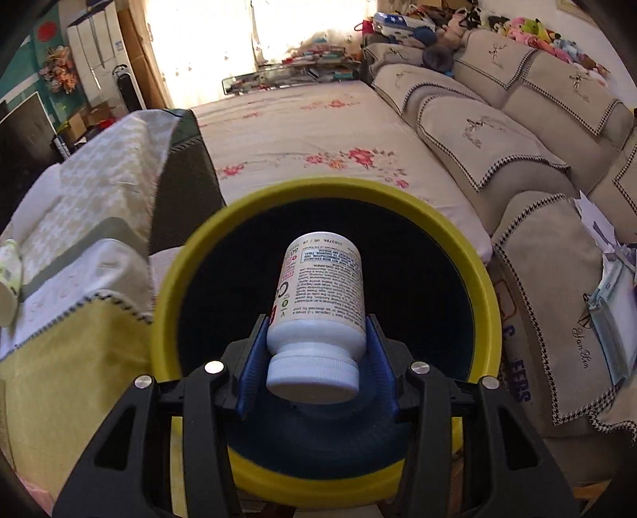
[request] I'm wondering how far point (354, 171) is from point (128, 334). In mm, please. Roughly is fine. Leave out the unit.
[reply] 986
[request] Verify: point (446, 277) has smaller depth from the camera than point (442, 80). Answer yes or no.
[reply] Yes
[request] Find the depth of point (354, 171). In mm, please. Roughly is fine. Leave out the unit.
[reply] 965
